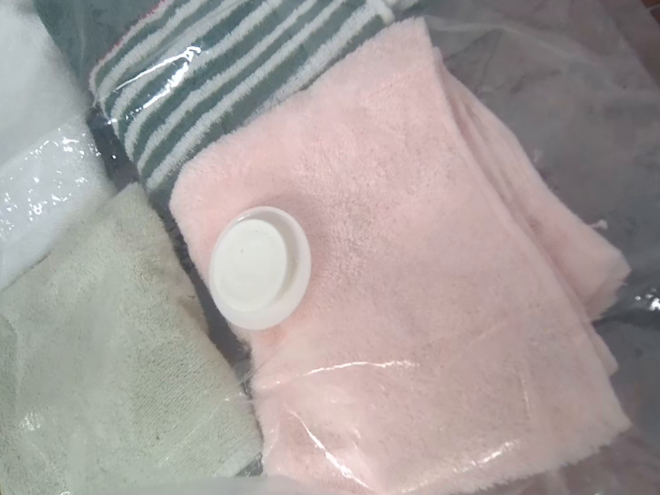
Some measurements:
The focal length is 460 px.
<question>Does the left half of the photo contain less or more of the striped green-and-white towel seen at (224, 61) than the right half?</question>
<answer>more</answer>
<question>A crop window starts centred on the image; to move it farther from the striped green-and-white towel seen at (224, 61), should it slide left or right?</question>
<answer>right</answer>
<question>If the gripper is at the image centre, which way, left or right, must it move in the image to get away from the pale green folded towel seen at (98, 363)?</question>
<answer>right</answer>
<question>If this image were split down the middle into two tiles, which tile would hold the part of the pale green folded towel seen at (98, 363), left or right?</question>
<answer>left</answer>
